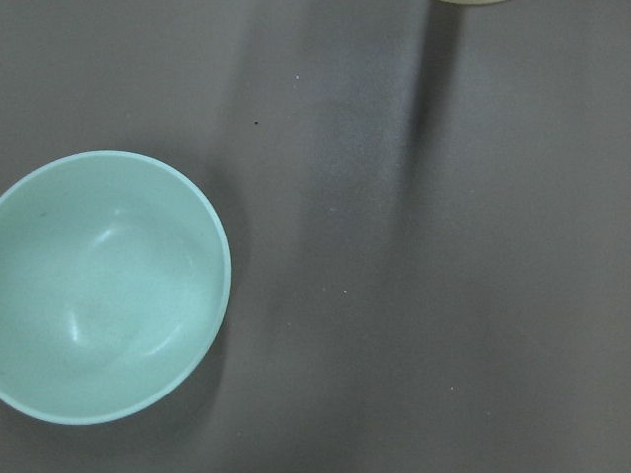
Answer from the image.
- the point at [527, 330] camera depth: 270 millimetres
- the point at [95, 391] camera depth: 237 millimetres
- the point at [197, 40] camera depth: 316 millimetres
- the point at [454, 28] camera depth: 315 millimetres
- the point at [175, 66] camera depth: 311 millimetres
